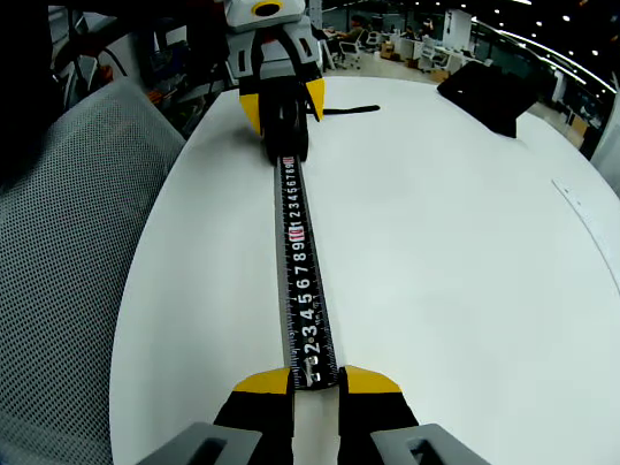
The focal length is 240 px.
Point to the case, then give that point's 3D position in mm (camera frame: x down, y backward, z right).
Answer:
(283, 129), at (-109, -241, -28)

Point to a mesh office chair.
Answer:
(52, 268)

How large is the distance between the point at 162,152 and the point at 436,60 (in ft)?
14.96

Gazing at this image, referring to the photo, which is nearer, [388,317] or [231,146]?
[388,317]

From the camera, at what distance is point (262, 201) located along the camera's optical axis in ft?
0.71

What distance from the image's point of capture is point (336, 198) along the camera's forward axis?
0.709 feet

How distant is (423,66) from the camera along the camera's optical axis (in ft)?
10.42

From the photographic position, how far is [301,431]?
0.10m

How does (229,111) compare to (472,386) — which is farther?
(229,111)

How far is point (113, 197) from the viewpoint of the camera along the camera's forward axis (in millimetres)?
206

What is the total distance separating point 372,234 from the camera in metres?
0.19

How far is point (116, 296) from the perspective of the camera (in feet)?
0.58

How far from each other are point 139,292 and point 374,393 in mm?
189

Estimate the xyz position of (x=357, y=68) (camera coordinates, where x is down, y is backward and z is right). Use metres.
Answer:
(-2.569, -3.125, 0.703)

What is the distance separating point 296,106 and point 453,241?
8.09 inches

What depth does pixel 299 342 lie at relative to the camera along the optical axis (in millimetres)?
122

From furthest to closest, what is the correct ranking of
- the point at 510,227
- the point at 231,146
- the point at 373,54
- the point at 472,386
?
the point at 373,54, the point at 231,146, the point at 510,227, the point at 472,386

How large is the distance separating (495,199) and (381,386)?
23.5 centimetres

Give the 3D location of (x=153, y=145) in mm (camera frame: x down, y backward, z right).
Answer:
(-129, -285, -226)
